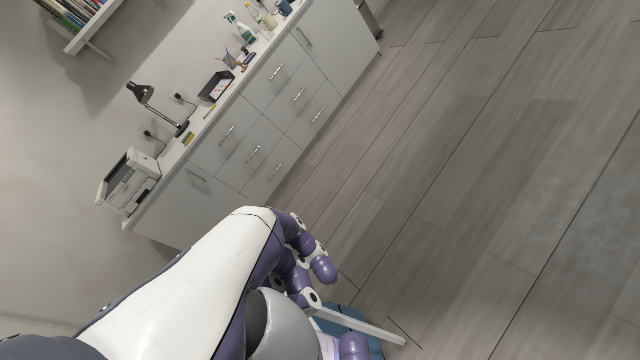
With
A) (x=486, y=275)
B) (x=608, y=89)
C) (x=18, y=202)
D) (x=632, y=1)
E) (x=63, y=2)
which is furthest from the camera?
(x=18, y=202)

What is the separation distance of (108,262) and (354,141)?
2.224m

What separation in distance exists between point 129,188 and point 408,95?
1946mm

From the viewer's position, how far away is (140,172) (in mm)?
1709

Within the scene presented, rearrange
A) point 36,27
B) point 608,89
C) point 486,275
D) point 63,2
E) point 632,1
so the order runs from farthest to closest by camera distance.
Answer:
point 36,27, point 63,2, point 632,1, point 608,89, point 486,275

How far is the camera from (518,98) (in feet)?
4.637

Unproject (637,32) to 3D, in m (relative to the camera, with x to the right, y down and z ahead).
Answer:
(1.420, -0.660, 1.225)

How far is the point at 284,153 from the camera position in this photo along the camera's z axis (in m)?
2.195

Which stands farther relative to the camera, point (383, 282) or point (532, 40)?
point (532, 40)

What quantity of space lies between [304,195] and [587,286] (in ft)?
5.134

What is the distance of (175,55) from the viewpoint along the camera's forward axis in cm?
207.2

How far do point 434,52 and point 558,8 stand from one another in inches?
27.27

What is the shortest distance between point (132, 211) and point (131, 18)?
4.319ft

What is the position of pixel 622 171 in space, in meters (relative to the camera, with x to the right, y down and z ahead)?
(1.109, -0.031, 1.004)

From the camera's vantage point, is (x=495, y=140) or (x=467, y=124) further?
(x=467, y=124)

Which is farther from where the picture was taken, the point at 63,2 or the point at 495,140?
the point at 63,2

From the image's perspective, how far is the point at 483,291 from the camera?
3.518 feet

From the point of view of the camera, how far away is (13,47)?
1627 millimetres

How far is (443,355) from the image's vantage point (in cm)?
104.4

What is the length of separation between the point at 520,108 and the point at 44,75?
2.790 metres

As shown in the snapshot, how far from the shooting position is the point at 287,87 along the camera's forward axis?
6.698 ft

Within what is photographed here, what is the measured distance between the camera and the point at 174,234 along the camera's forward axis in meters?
1.915

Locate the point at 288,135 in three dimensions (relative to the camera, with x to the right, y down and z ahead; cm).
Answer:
(-24.9, -35.2, 216.6)
